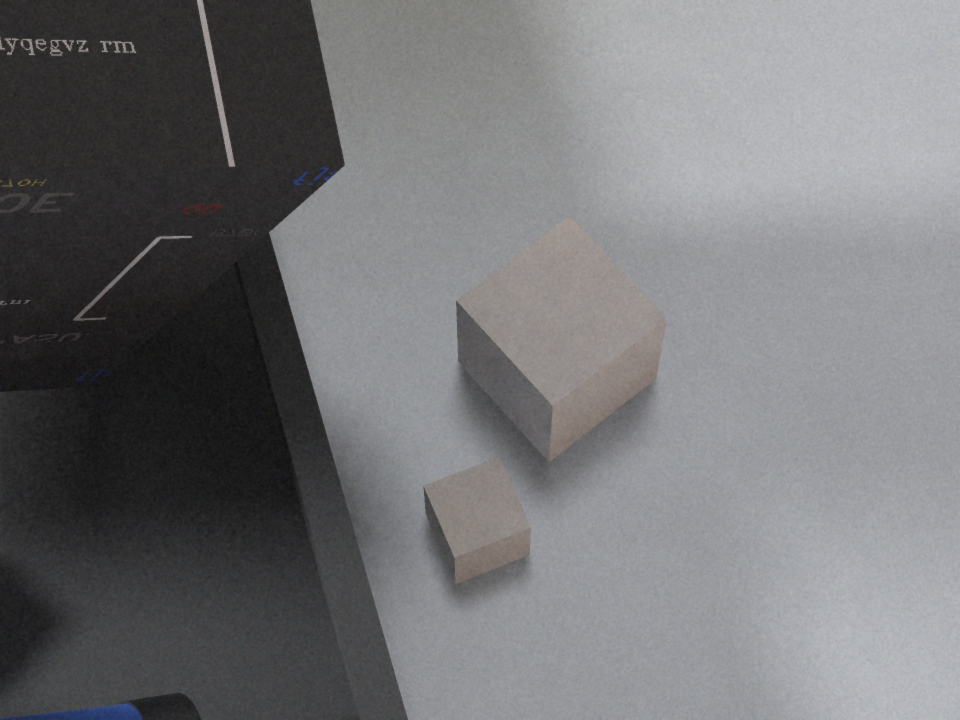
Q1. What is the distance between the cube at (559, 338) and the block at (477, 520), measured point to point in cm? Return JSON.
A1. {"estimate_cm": 6.2}

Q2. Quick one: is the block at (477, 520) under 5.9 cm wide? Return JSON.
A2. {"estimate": true}

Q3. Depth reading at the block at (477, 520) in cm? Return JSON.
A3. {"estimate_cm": 68.2}

